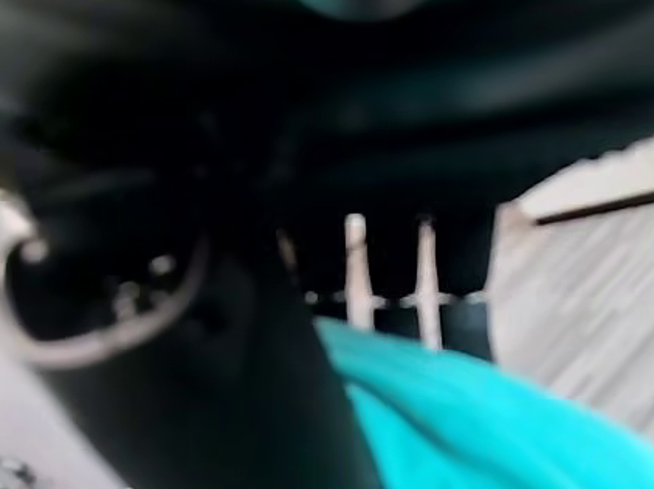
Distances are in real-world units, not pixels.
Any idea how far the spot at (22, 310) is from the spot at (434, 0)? 7.4 cm
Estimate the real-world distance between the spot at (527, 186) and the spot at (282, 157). 3.9 cm
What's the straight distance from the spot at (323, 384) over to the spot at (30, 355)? 4.2 cm
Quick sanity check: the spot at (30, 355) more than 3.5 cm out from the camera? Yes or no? Yes
